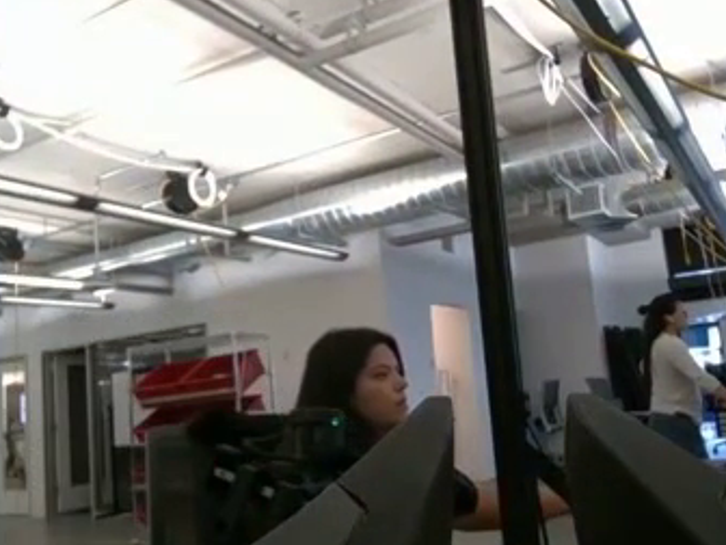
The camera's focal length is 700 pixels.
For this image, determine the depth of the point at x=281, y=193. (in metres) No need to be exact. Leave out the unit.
5.3
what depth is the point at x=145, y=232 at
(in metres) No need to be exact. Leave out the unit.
5.7
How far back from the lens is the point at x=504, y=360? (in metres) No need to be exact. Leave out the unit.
0.8
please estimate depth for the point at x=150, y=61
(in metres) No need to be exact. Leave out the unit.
3.8
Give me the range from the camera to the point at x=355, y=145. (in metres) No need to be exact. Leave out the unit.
4.7
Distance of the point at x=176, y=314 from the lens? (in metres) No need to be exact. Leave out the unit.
5.8
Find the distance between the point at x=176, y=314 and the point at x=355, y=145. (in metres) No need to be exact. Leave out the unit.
2.1
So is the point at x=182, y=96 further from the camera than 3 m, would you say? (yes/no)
Yes.
